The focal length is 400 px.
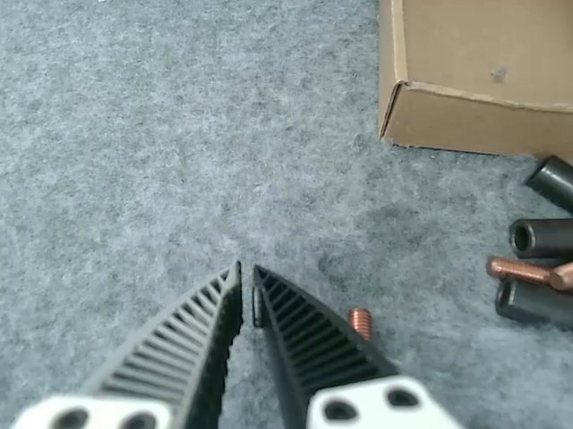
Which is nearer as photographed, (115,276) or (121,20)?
(115,276)

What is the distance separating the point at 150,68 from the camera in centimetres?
21.7

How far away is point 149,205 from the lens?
0.184m

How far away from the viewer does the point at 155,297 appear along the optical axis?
0.166 m

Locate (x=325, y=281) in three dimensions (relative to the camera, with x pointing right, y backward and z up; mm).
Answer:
(16, -167, -26)

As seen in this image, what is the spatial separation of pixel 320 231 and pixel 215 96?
93 mm

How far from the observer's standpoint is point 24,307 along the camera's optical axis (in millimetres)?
168

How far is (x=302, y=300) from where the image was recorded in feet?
0.363

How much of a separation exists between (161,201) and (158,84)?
0.228 ft

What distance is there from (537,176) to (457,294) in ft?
0.211

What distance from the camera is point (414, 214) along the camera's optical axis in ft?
0.587

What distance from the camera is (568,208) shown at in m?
0.174

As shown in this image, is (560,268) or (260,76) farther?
(260,76)

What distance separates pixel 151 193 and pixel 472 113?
0.482 ft

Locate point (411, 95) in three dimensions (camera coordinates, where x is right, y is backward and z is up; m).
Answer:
(0.053, -0.172, 0.052)

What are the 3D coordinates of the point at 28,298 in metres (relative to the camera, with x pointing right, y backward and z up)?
(-0.108, -0.169, -0.033)

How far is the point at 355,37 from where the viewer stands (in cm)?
23.1

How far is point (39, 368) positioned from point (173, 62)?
6.29 inches

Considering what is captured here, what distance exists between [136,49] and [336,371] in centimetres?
20.7

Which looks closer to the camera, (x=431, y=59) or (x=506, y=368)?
(x=506, y=368)

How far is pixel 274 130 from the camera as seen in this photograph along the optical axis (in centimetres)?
20.1
